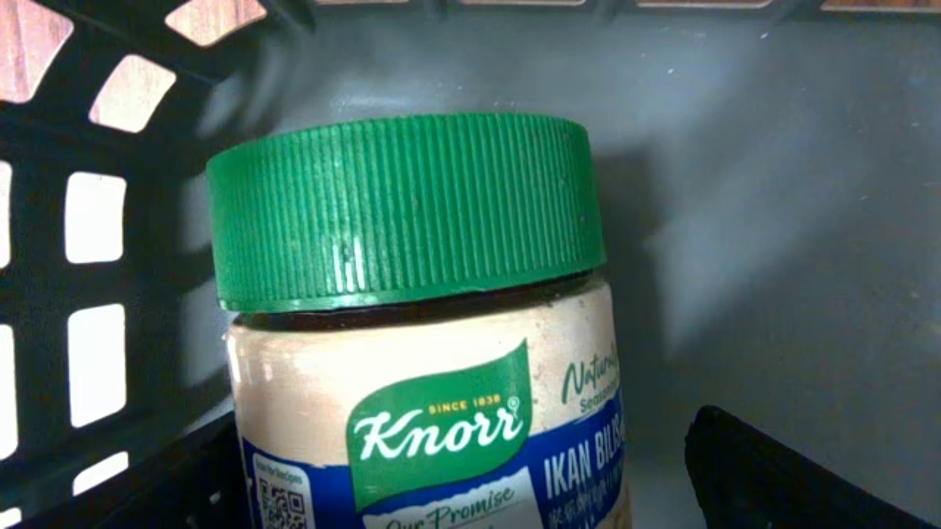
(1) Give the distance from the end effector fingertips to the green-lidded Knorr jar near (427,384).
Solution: 39mm
